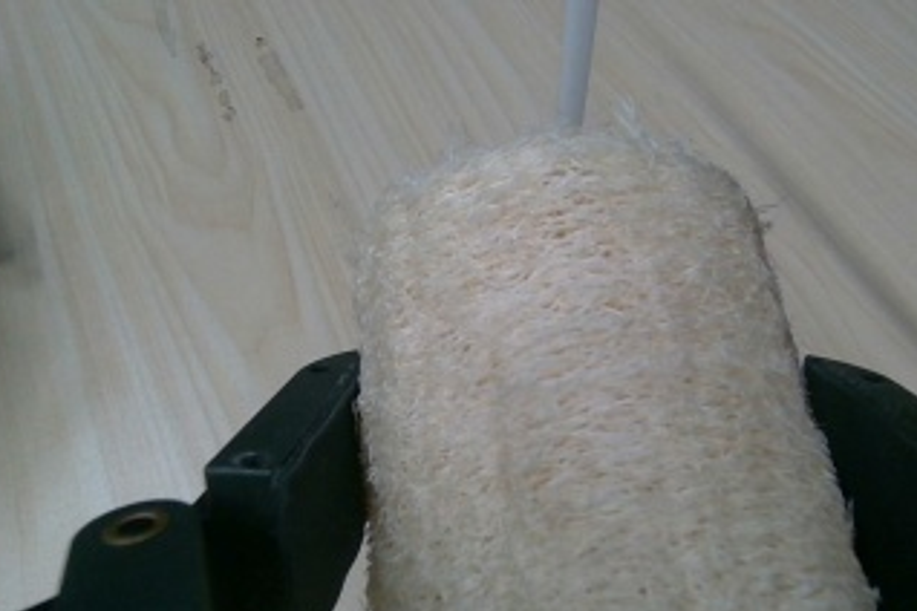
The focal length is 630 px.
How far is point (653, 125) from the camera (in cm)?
26.0
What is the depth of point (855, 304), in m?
0.223
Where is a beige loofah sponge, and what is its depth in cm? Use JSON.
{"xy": [592, 433], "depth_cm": 6.6}
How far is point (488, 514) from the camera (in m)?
0.066
